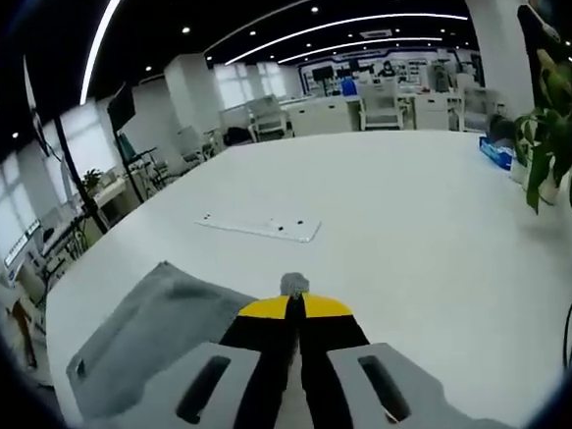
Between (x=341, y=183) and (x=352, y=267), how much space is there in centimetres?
23.0

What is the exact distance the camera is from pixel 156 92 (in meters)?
3.68

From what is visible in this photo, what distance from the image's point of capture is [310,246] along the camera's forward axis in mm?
292

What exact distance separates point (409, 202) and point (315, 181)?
220mm

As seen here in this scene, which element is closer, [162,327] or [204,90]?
[162,327]

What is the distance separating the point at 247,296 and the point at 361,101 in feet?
8.33

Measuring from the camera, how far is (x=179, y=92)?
136.73 inches

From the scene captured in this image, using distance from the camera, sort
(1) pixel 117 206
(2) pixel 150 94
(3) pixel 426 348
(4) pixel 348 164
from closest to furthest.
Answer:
(3) pixel 426 348 → (4) pixel 348 164 → (1) pixel 117 206 → (2) pixel 150 94

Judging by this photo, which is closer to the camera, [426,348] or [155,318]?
[426,348]

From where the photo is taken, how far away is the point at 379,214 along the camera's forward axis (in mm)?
308

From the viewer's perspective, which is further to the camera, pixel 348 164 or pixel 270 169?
pixel 270 169

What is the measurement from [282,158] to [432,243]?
0.54 metres

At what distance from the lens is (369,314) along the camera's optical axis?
0.18 m

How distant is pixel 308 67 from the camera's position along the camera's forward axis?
549.8 cm

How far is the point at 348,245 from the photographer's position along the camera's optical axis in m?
0.27

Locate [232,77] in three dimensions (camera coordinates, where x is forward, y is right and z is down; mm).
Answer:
(4839, -1564, -3879)

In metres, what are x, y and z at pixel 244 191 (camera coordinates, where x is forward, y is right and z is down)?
(0.518, -0.104, -0.057)

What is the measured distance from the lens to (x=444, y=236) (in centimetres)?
22.5

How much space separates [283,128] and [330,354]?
281.7 cm

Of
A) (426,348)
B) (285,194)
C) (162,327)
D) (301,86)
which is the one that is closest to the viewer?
(426,348)

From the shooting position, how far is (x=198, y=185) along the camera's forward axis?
0.67 metres

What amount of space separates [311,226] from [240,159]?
56.8 cm

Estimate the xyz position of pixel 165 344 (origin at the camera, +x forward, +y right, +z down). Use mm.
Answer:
(194, -154, 168)
